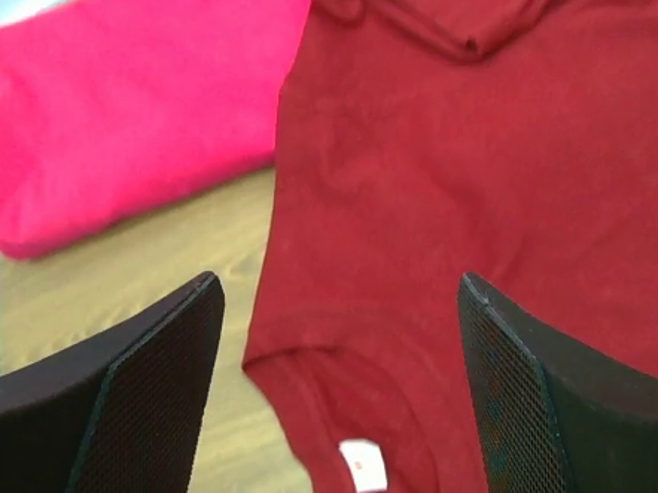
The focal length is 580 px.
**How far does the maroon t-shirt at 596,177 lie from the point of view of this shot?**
about 31.3 cm

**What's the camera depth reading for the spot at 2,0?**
about 56.2 cm

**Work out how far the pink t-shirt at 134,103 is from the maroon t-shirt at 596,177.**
about 31.3 cm

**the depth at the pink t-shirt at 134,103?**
about 42.0 cm

